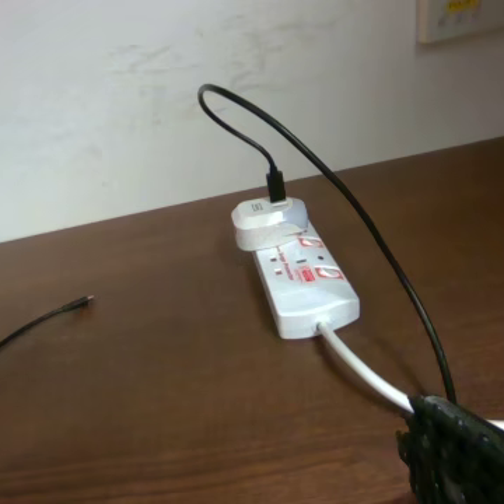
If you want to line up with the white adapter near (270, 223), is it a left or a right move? Right!
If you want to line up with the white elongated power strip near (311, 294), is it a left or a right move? Right!
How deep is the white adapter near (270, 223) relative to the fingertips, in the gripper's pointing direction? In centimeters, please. I'd say 31.9cm.
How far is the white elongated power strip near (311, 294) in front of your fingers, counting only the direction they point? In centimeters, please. It's 23.7cm.
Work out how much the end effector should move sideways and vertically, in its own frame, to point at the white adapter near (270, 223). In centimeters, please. You'd move 7.4cm to the right and 7.9cm down.
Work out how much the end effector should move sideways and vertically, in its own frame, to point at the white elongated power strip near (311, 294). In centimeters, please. You'd move 9.5cm to the right and 10.7cm down.
